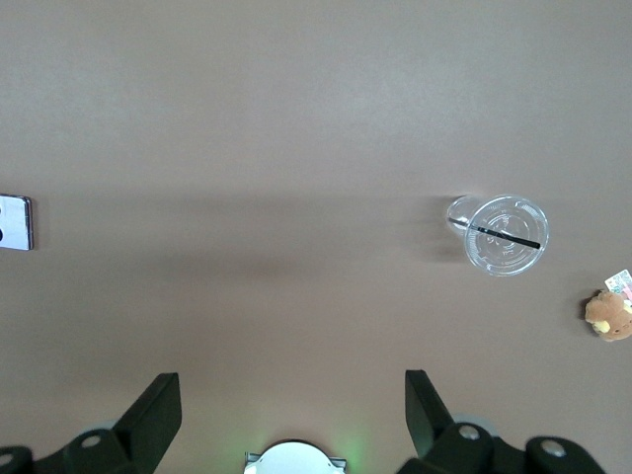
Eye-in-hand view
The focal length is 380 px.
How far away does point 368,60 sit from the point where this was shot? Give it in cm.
53.4 cm
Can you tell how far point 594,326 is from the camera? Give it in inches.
23.6 in
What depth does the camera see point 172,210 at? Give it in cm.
59.9 cm
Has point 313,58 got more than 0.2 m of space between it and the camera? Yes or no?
yes
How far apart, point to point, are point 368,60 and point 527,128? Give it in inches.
9.8 in
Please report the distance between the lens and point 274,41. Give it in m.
0.532 m
